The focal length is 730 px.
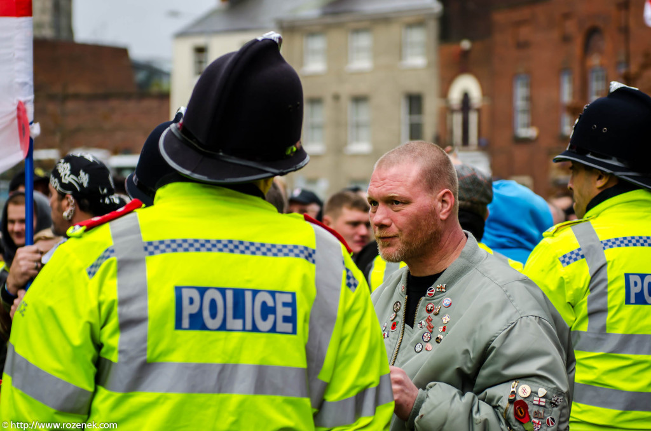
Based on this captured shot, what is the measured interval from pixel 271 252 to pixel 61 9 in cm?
5246

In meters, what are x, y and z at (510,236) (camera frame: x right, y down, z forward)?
(1.20, 0.14, 4.75)

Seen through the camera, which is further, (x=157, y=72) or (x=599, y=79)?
(x=157, y=72)

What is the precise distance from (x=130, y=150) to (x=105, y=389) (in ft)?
132

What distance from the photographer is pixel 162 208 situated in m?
2.04

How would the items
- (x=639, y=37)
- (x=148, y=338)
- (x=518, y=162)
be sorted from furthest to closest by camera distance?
(x=518, y=162)
(x=639, y=37)
(x=148, y=338)

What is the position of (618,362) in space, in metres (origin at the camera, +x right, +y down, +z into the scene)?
(1.27, 0.63, 3.15)

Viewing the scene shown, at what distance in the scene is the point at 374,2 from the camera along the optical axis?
32.7 metres

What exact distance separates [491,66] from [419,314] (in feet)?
92.4

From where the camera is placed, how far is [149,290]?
6.29 feet

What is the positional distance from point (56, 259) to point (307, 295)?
677 millimetres

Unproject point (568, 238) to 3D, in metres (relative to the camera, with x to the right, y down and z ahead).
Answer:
(1.09, 0.10, 3.28)

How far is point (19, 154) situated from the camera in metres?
3.91

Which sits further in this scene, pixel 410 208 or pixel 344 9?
pixel 344 9

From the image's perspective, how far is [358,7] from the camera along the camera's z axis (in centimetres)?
3275

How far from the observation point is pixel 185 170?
2008mm

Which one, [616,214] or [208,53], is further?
[208,53]

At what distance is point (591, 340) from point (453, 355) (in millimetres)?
885

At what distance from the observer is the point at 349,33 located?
1297 inches

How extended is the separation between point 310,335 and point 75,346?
631 mm

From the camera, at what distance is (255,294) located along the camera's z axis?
6.56ft

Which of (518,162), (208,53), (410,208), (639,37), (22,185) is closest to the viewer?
(410,208)

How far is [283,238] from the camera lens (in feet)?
6.80
